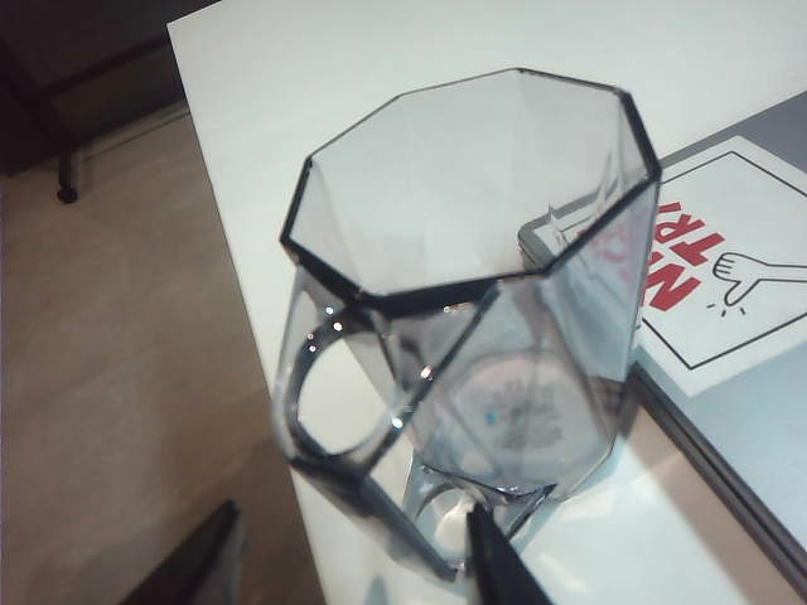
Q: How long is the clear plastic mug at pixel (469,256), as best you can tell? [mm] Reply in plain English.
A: Probably 119 millimeters.
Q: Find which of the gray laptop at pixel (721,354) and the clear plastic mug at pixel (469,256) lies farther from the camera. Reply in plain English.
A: I think the clear plastic mug.
